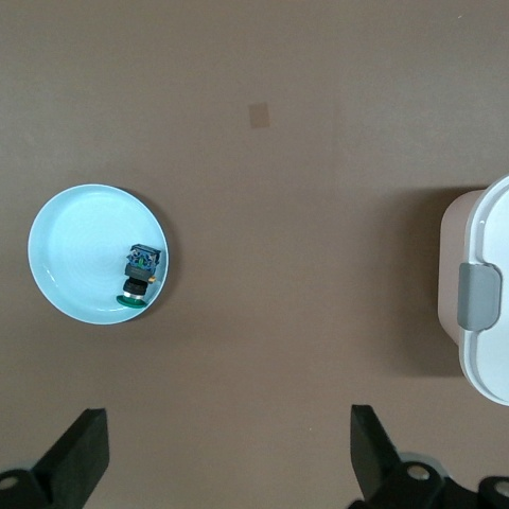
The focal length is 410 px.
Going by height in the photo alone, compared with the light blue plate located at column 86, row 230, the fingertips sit lower.
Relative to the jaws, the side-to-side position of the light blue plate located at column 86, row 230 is 8.6 in to the left.
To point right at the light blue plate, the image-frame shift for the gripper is up.
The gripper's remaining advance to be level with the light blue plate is 15.1 in.
